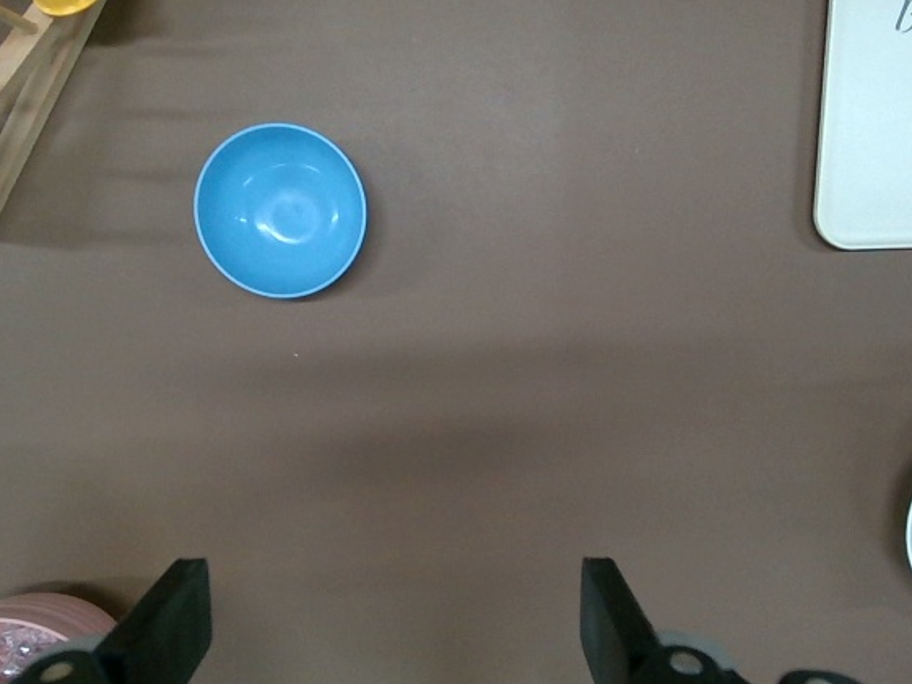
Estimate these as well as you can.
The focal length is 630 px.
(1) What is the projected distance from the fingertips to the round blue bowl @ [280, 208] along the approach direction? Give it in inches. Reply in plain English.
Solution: The approach-axis offset between the TCP and the round blue bowl @ [280, 208] is 15.1 in.
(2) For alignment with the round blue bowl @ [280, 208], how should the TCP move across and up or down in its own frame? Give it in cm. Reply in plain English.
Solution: Aligning the claw with the round blue bowl @ [280, 208] in the gripper's own frame takes 12.4 cm to the left and 13.5 cm up.
